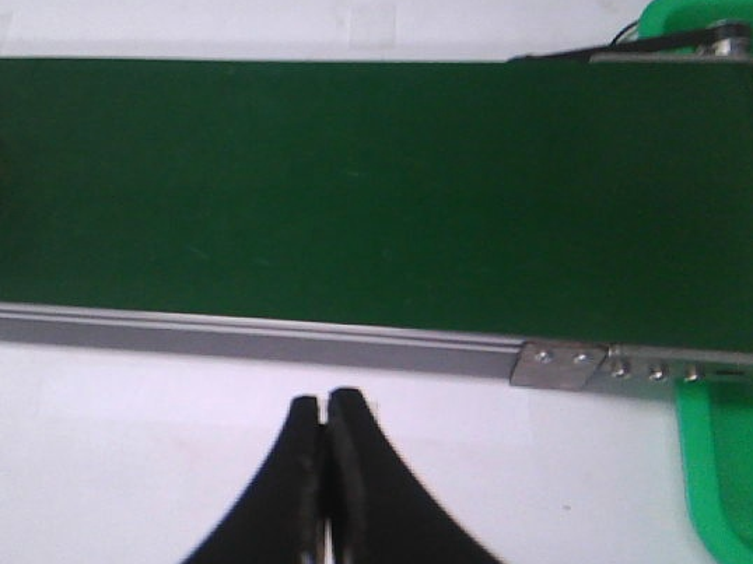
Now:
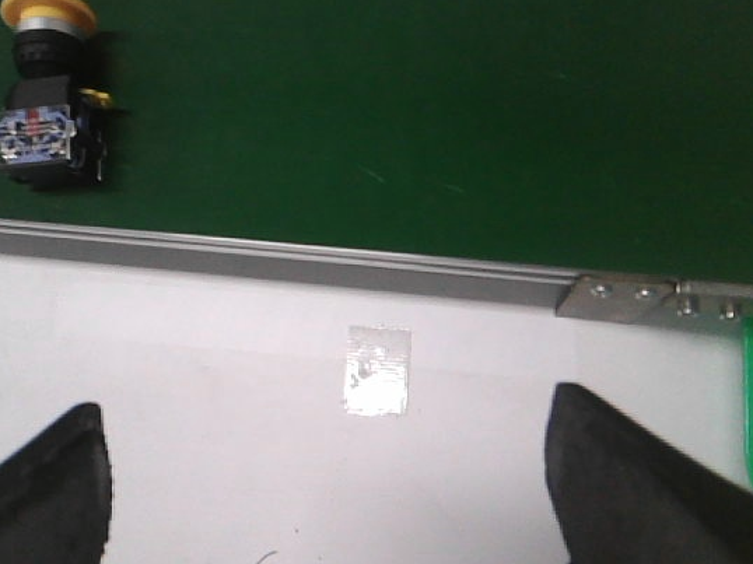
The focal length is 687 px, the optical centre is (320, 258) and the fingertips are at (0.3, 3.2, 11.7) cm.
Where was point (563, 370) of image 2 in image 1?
[521, 435]
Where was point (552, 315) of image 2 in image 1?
[507, 385]
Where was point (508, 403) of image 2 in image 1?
[477, 468]
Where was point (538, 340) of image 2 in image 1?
[497, 409]
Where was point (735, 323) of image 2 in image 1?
[668, 386]
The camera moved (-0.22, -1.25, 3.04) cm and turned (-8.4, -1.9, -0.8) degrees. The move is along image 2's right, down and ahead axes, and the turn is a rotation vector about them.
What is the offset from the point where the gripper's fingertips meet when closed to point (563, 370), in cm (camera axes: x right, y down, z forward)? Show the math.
Match in image 1: (521, 435)
Lens distortion: small
Corrected for the turn = (521, 435) rotated by (8.4, 1.9, 0.8) degrees = (539, 335)
Shift in y = 335 - 370 = -35 px
Pixels from centre = 335 - 258 = 77 px
Depth = (focal length · move down - pixels from centre · move ahead) / shift = (687 · (-1.25) - 77 · 3.04) / (-35) = (-858.75 - 234.08) / (-35) = -1092.83 / (-35) = 31.2 cm
Right of the camera = (x - centre x) · depth / focal length = (563 - 320) · 31.2 / 687 = 11.0 cm
Down from the camera = (y - centre y) · depth / focal length = (370 - 258) · 31.2 / 687 = 5.1 cm
From the fingertips = (right, down, depth) - fingertips = (11.0, 5.1, 31.2) - (0.3, 3.2, 11.7) = (10.7, 1.9, 19.5) cm
Would closing now pinch that exact spot? no
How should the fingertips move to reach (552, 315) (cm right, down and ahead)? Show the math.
Match in image 1: (507, 385)
Lens distortion: small
Corrected for the turn = (507, 385) rotated by (8.4, 1.9, 0.8) degrees = (527, 286)
Shift in y = 286 - 315 = -29 px
Pixels from centre = 286 - 258 = 28 px
Depth = (focal length · move down - pixels from centre · move ahead) / shift = (687 · (-1.25) - 28 · 3.04) / (-29) = (-858.75 - 85.12) / (-29) = -943.87 / (-29) = 32.5 cm
Right of the camera = (x - centre x) · depth / focal length = (552 - 320) · 32.5 / 687 = 11.0 cm
Down from the camera = (y - centre y) · depth / focal length = (315 - 258) · 32.5 / 687 = 2.7 cm
From the fingertips = (right, down, depth) - fingertips = (11.0, 2.7, 32.5) - (0.3, 3.2, 11.7) = (10.7, -0.5, 20.8) cm
Would closing now pinch that exact spot? no
